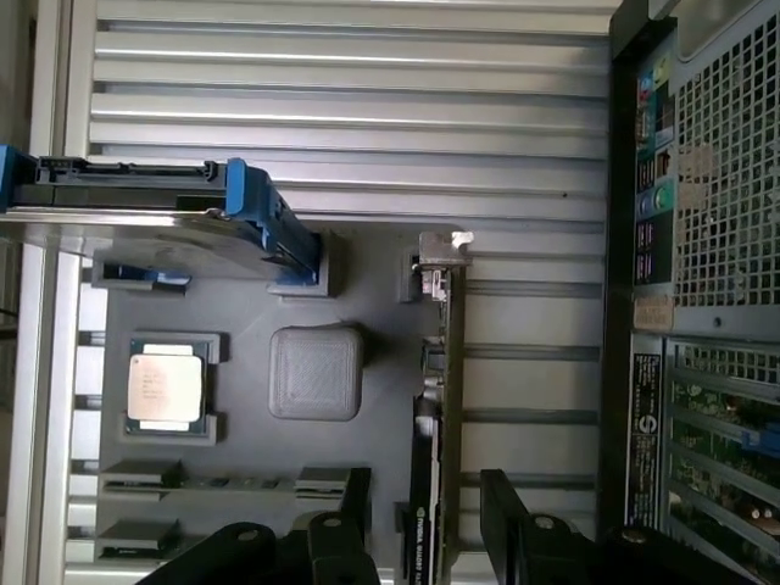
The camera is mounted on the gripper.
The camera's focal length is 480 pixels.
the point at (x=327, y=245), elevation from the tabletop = 4.6 centimeters
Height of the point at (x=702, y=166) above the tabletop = 7.8 centimeters
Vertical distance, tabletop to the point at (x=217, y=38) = 0.0 centimeters
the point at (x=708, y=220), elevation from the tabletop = 8.3 centimeters
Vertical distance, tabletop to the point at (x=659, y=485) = 1.9 centimeters
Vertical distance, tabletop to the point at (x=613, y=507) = 1.5 centimeters
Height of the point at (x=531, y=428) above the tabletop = 0.0 centimeters
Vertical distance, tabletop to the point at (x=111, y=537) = 3.0 centimeters
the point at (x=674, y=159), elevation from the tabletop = 5.7 centimeters
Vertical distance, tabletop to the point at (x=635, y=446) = 1.7 centimeters
